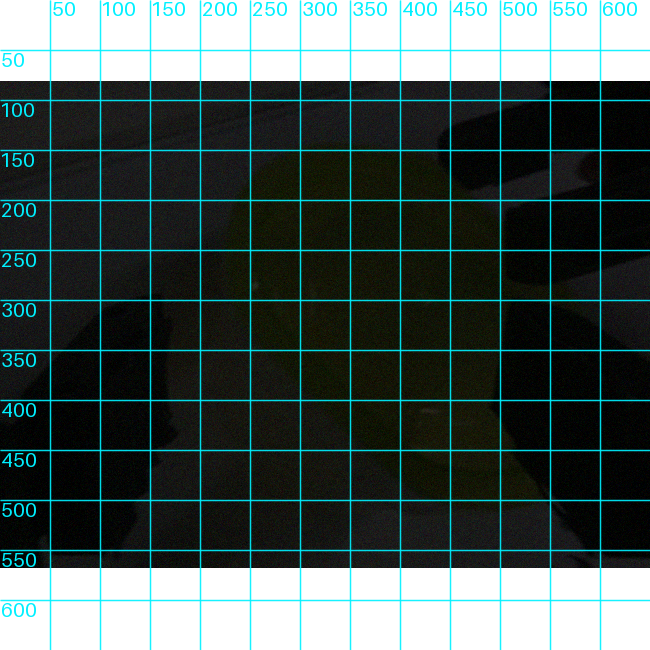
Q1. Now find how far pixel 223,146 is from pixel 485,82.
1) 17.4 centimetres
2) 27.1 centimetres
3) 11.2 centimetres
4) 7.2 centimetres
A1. 2

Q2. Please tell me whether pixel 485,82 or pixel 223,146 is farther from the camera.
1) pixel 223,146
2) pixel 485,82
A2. 2

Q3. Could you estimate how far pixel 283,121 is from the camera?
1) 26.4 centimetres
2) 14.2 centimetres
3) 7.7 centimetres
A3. 1

